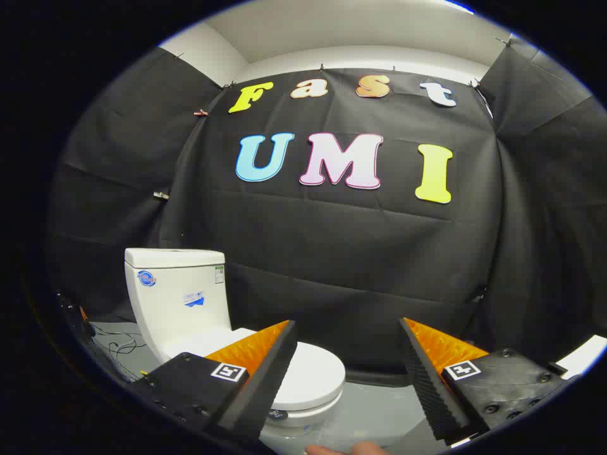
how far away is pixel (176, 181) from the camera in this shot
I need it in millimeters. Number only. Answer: 1228
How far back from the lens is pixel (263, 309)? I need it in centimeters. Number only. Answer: 85.7
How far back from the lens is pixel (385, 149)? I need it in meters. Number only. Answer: 0.773
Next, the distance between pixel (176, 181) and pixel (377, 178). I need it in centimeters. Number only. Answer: 129.6
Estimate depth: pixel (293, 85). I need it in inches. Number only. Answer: 40.8
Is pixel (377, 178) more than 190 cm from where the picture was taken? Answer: No
